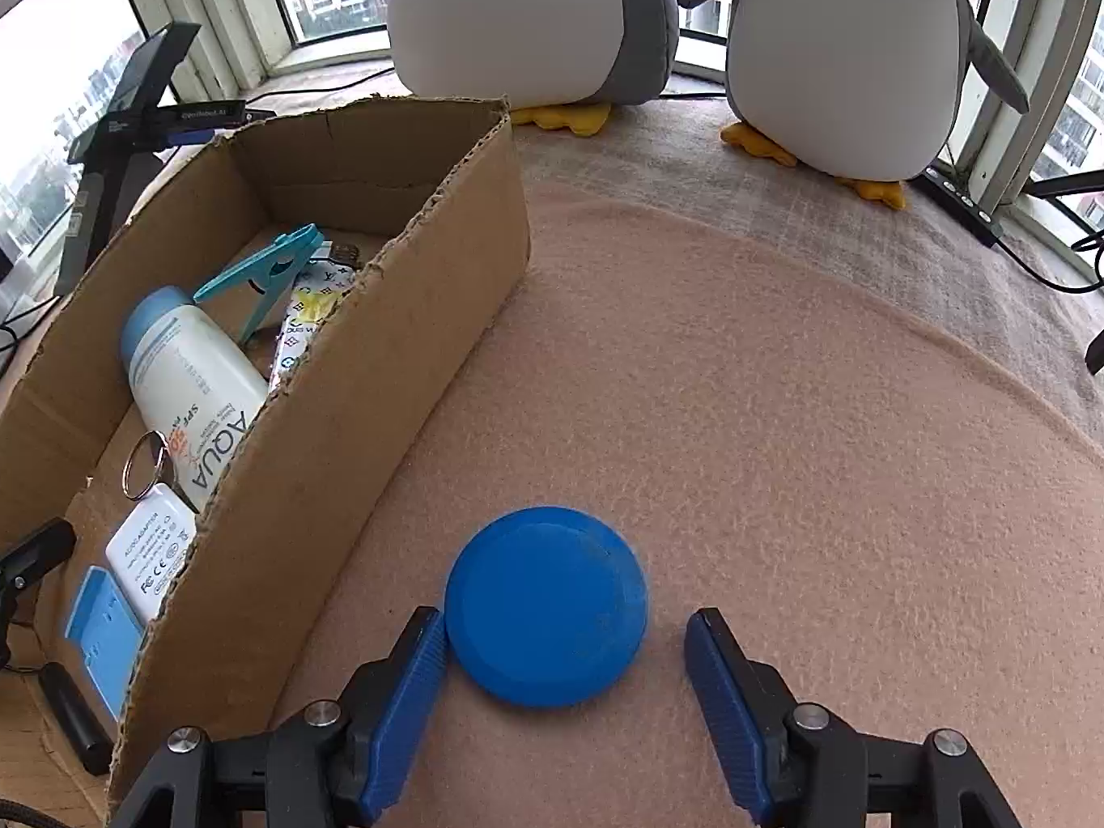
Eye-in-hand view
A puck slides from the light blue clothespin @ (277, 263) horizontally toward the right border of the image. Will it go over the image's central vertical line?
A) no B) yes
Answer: B
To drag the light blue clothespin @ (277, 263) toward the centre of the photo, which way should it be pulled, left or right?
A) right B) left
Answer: A
